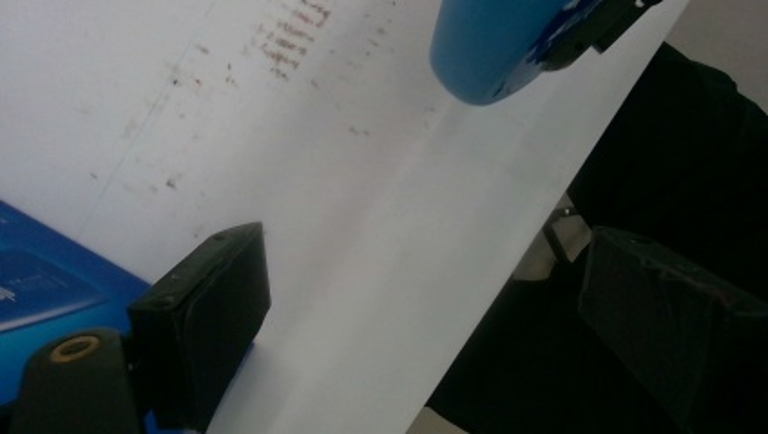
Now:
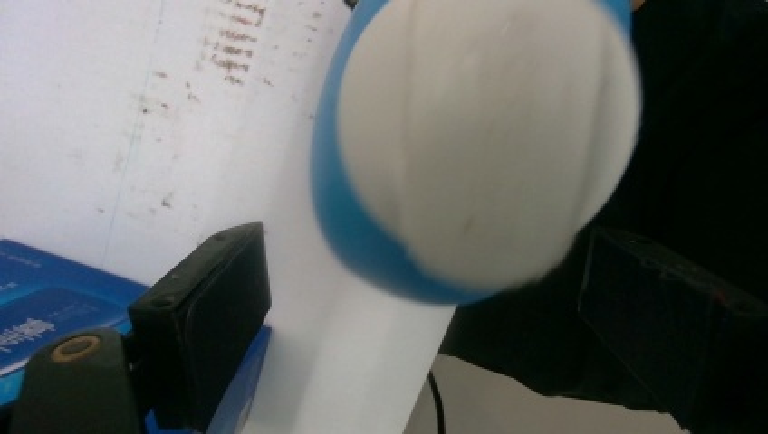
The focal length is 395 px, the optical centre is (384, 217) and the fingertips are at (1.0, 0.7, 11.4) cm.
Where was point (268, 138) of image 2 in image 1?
[301, 140]
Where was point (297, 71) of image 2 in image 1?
[349, 80]
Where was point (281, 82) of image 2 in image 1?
[329, 87]
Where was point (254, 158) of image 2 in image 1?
[280, 157]
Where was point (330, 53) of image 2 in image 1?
[384, 73]
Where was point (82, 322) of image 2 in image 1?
[48, 297]
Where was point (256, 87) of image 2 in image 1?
[301, 86]
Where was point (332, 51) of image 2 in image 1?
[387, 72]
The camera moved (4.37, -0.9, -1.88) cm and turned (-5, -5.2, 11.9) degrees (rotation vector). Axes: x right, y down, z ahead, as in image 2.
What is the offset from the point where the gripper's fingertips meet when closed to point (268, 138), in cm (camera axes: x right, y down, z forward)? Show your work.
Match in image 1: (301, 140)
Lens distortion: small
Without the rotation = (301, 140) rotated by (5, 5.2, -11.9) degrees = (319, 121)
Disparity in x = 319 − 268 = 51 px
Pixels from centre = 319 − 384 = -65 px
Depth = (focal length × move right − pixels from centre × move ahead) / disparity = (395 × 4.37 − (-65) × (-1.88)) / 51 = (1726.15 − 122.2) / 51 = 1603.95 / 51 = 31.4 cm
Right of the camera = (x − centre x) × depth / focal length = (268 − 384) × 31.4 / 395 = -9.2 cm
Down from the camera = (y − centre y) × depth / focal length = (138 − 217) × 31.4 / 395 = -6.3 cm
From the fingertips = (right, down, depth) − fingertips = (-9.2, -6.3, 31.4) − (1.0, 0.7, 11.4) = (-10.2, -7.0, 20.0) cm
Between the fingers? no
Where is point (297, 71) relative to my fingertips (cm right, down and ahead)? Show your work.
Match in image 1: (349, 80)
Lens distortion: small
Without the rotation = (349, 80) rotated by (5, 5.2, -11.9) degrees = (352, 48)
Disparity in x = 352 − 297 = 55 px
Pixels from centre = 352 − 384 = -32 px
Depth = (focal length × move right − pixels from centre × move ahead) / disparity = (395 × 4.37 − (-32) × (-1.88)) / 55 = (1726.15 − 60.16) / 55 = 1665.99 / 55 = 30.3 cm
Right of the camera = (x − centre x) × depth / focal length = (297 − 384) × 30.3 / 395 = -6.7 cm
Down from the camera = (y − centre y) × depth / focal length = (71 − 217) × 30.3 / 395 = -11.2 cm
From the fingertips = (right, down, depth) − fingertips = (-6.7, -11.2, 30.3) − (1.0, 0.7, 11.4) = (-7.7, -11.9, 18.9) cm
Between the fingers? no
